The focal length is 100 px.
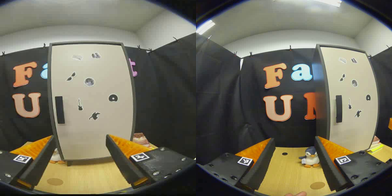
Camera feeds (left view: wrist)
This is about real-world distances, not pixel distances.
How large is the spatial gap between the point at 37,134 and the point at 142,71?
1481 mm

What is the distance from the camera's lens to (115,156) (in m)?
0.103

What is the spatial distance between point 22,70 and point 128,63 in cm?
95.4

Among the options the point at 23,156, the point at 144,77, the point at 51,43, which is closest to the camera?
the point at 23,156

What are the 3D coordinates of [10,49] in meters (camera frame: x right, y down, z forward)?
(-1.019, -0.737, 0.656)

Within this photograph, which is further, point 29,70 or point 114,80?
point 29,70

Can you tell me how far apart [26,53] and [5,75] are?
0.361m

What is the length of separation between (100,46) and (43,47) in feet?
2.603

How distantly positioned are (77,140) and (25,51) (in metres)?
1.106

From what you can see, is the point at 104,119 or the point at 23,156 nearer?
the point at 23,156

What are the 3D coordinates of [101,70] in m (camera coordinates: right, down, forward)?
(0.018, -0.138, 0.431)

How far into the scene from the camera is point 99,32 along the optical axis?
107.8 cm

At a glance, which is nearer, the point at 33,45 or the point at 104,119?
the point at 104,119

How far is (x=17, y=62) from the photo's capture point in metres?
0.702

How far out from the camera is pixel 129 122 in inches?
18.12

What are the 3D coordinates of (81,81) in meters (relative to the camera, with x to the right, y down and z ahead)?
(-0.070, -0.083, 0.422)

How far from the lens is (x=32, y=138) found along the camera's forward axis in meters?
0.827

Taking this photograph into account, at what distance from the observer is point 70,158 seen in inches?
17.24

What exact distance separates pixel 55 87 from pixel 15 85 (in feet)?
2.311

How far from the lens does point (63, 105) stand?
1.360 feet

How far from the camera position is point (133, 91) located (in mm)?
450

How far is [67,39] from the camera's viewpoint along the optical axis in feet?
3.174

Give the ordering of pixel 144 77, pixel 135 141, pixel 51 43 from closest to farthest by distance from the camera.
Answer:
1. pixel 51 43
2. pixel 135 141
3. pixel 144 77
